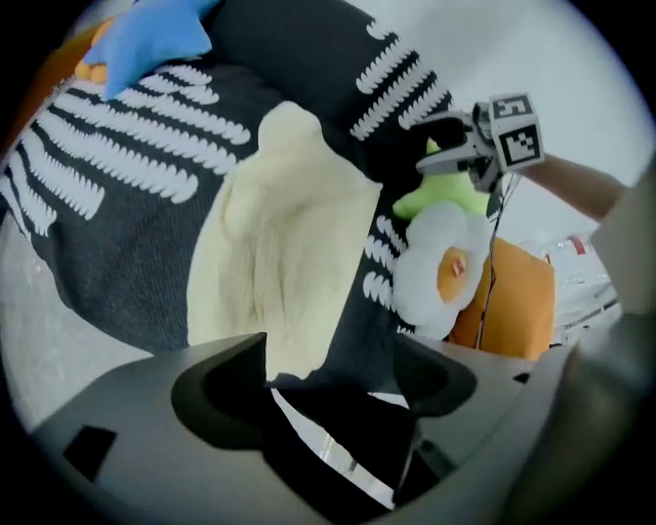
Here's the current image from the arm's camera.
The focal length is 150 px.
Find the distance between the fried-egg cushion at [440, 277] and the camera. A rough figure will do.
0.28 meters.
How far away from the viewer does the spot at [287, 246] sit? A rough figure will do.
0.19 meters.
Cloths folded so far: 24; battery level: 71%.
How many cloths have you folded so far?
I have folded 24 cloths so far.
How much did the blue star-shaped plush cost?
I can't tell the price of the blue plush from what I see.
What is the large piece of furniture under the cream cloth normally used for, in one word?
Sitting
Looking at this photo, what's the depth of the point at [435, 233]? A rough figure will do.
0.29 meters.
Could you tell me how far apart the fried-egg cushion at [440, 277] and the point at [377, 327] really are? A rough figure will do.
0.17 meters.
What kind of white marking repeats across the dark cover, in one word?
Leaves
